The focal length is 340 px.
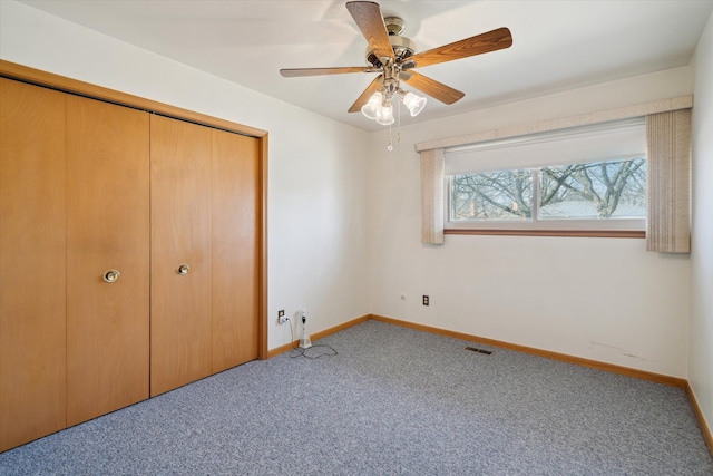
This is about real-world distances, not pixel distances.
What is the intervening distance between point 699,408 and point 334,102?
11.4 ft

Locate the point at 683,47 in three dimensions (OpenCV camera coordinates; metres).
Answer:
(2.14, -1.25, 2.19)

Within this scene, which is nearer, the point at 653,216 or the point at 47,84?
the point at 47,84

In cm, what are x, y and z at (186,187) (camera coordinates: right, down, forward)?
(-128, -38, 252)

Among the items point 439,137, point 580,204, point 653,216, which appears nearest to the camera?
point 653,216

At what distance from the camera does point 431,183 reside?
143 inches

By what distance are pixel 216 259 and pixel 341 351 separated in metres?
1.44

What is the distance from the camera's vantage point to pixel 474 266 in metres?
3.48

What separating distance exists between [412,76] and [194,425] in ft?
8.08

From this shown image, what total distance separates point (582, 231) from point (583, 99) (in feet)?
3.64

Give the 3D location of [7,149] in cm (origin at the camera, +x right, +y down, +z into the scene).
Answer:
(-184, -46, 177)

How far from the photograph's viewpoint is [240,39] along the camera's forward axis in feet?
6.94

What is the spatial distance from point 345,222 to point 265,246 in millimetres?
1178

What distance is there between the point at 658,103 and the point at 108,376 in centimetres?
424

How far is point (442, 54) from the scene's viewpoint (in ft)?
5.52

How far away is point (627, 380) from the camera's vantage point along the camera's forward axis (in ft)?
8.46

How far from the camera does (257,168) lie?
3021 mm

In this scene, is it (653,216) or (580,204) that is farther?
(580,204)

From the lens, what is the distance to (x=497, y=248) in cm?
332

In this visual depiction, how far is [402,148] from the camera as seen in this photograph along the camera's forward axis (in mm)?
3965

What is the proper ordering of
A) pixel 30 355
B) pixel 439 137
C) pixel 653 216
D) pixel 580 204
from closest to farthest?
pixel 30 355 < pixel 653 216 < pixel 580 204 < pixel 439 137

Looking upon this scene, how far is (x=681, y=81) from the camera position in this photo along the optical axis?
2.46m

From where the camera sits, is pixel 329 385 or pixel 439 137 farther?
pixel 439 137
